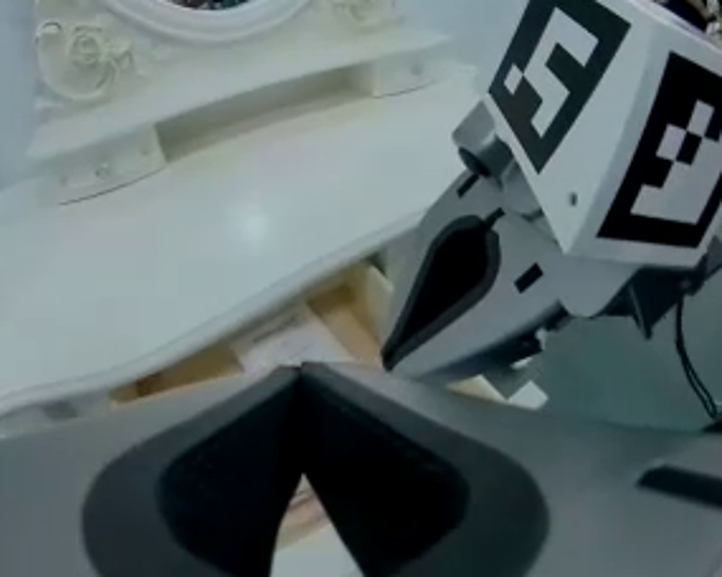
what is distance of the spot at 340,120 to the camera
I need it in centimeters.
~58.0 centimeters
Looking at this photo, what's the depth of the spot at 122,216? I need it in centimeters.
~42.7 centimeters
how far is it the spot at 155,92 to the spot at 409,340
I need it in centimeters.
~54.5 centimeters
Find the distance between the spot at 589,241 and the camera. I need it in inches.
~3.9 inches
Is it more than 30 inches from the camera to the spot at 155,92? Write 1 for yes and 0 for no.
0
